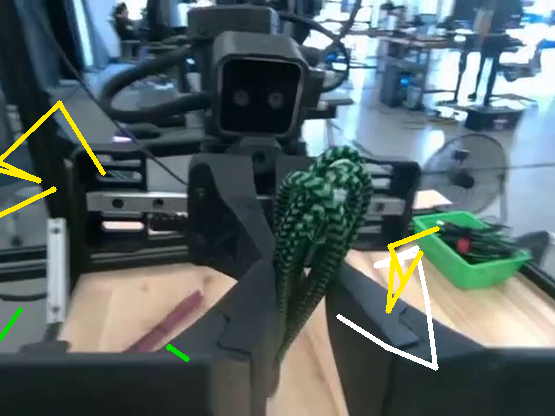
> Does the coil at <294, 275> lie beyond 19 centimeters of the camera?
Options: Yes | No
No
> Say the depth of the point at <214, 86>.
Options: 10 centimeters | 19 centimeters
19 centimeters
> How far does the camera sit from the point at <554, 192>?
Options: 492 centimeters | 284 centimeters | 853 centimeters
284 centimeters
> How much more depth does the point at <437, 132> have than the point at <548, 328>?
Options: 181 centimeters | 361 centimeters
361 centimeters
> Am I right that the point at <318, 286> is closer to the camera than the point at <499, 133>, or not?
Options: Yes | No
Yes
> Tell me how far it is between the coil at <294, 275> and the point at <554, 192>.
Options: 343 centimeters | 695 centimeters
343 centimeters
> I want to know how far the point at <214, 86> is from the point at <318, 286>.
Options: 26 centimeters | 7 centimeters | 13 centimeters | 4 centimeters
13 centimeters
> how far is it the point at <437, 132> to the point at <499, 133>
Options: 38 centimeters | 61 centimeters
61 centimeters
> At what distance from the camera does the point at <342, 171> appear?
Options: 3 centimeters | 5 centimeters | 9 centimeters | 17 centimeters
9 centimeters
